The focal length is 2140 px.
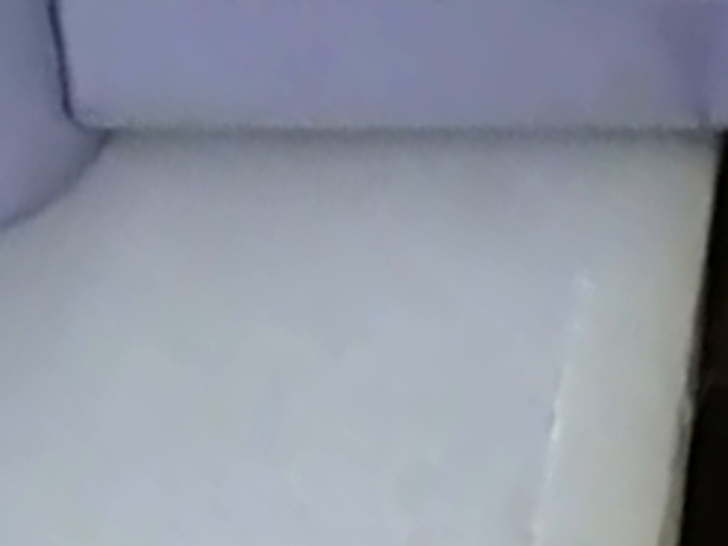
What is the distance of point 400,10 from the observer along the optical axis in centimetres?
30.9

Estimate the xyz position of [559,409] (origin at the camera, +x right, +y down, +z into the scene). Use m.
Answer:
(0.027, 0.019, 0.299)

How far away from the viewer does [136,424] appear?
30.3cm

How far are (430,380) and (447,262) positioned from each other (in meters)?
0.02

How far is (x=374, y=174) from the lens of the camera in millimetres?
322

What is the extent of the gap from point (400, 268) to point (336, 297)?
0.42 inches

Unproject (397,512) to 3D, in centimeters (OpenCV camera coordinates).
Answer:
(0.5, 3.2, 29.0)

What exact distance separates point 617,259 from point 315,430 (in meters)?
0.05

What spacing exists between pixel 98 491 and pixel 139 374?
1.9 cm

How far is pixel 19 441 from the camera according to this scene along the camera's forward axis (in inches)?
12.02

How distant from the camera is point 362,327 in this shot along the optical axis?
30.9 cm

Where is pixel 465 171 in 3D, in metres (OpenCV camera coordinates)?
(0.015, -0.015, 0.322)

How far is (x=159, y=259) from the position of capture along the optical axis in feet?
1.05

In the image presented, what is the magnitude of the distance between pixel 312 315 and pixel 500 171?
0.04m

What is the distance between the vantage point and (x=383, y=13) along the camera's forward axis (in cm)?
31.0

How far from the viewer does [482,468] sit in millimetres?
294

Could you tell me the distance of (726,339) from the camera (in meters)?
0.56

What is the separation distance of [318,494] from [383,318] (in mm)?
31
